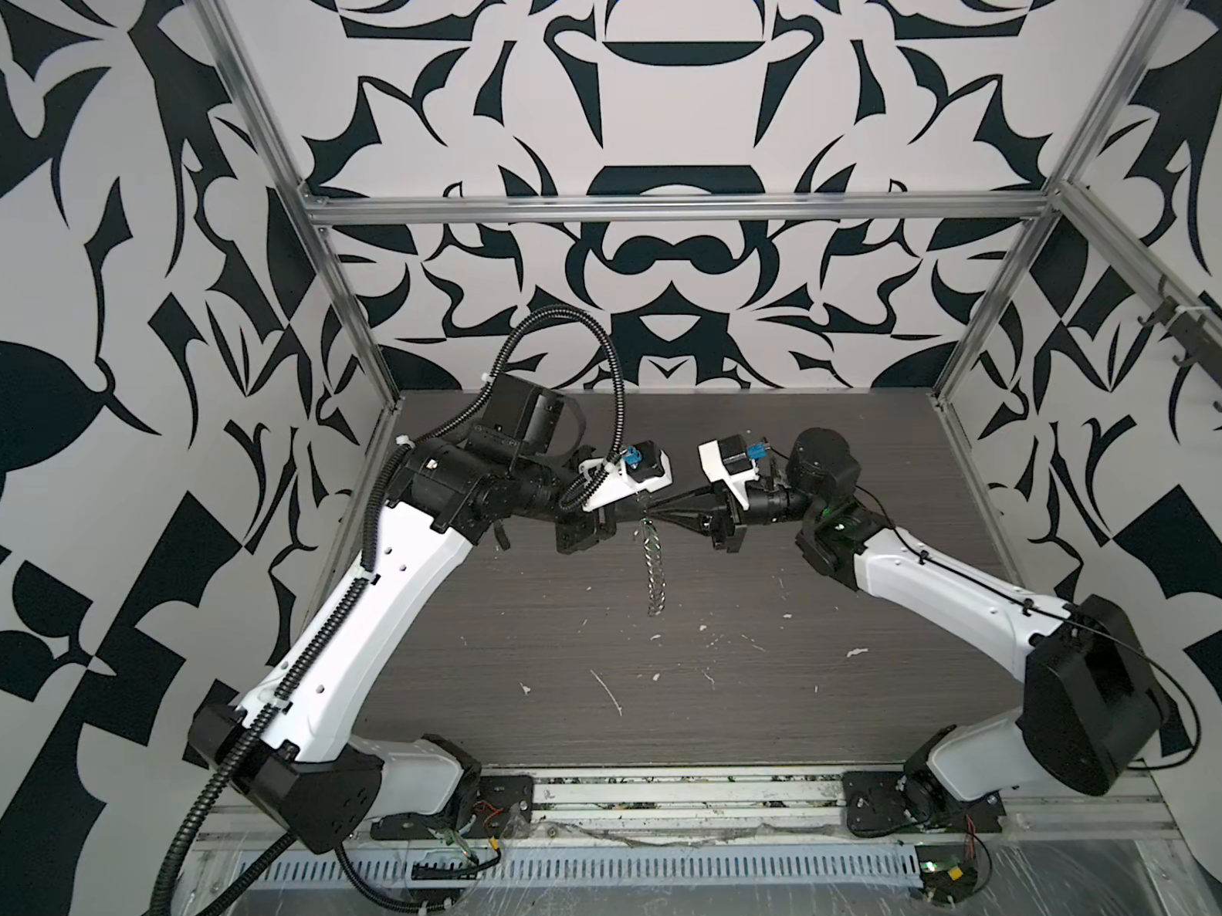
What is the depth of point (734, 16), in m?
0.761
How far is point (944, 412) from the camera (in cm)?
126.5
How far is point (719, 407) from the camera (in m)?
1.265
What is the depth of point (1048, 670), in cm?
42.9
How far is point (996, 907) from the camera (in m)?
0.690
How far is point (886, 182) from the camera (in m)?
0.935
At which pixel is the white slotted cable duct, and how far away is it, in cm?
(568, 867), 71.5 cm
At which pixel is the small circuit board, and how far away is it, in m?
(946, 873), 0.716 m
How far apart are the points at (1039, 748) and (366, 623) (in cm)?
53.2
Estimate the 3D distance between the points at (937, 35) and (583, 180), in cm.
52.4
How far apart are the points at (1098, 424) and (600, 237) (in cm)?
82.6
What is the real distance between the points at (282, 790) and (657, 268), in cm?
91.0
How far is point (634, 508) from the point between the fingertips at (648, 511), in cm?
3.3
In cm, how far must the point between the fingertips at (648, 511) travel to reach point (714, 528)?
7.7
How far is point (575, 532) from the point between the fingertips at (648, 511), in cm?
10.8
